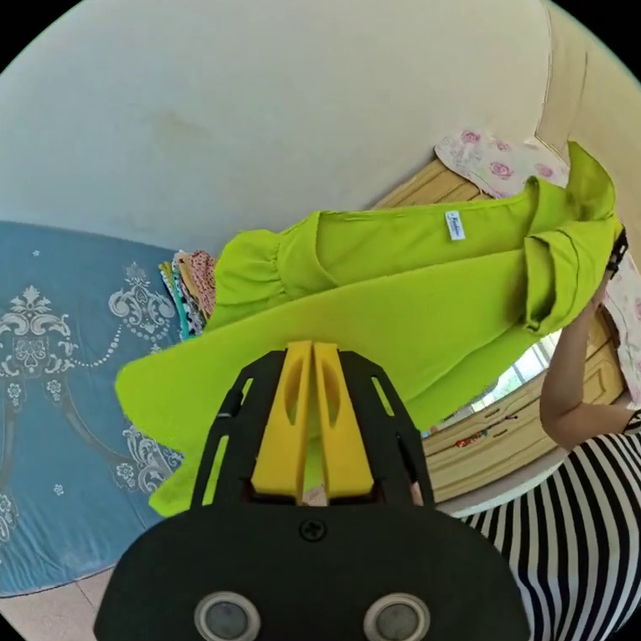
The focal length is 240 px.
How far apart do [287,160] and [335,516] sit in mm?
1165

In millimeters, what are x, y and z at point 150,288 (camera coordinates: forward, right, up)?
(756, -637, 141)

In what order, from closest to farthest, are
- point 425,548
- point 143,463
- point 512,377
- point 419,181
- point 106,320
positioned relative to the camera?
point 425,548 → point 143,463 → point 106,320 → point 512,377 → point 419,181

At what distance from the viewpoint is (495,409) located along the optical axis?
3.426ft

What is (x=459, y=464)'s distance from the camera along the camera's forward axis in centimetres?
110.4

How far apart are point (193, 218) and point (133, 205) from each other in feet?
0.90

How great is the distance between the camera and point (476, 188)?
1103 mm

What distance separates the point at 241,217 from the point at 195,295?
1.787 feet

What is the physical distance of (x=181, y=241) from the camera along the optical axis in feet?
3.16

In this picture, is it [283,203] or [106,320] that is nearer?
[106,320]

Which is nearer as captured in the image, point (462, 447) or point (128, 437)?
point (128, 437)

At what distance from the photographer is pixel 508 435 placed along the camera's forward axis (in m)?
1.00

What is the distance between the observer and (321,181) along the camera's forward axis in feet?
3.65

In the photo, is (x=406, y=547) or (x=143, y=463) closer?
(x=406, y=547)

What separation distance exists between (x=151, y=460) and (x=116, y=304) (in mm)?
501

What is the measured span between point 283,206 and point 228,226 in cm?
29.1

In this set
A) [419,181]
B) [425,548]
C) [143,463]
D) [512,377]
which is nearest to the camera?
[425,548]

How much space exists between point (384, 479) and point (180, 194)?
1.08 m

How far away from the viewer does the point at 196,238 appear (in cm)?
100.5

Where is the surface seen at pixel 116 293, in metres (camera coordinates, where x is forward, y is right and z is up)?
(0.619, -0.685, 0.117)

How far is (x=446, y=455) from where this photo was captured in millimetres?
1140

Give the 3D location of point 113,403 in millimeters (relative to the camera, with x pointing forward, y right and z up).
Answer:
(442, -539, -197)

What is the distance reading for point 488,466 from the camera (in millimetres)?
1030
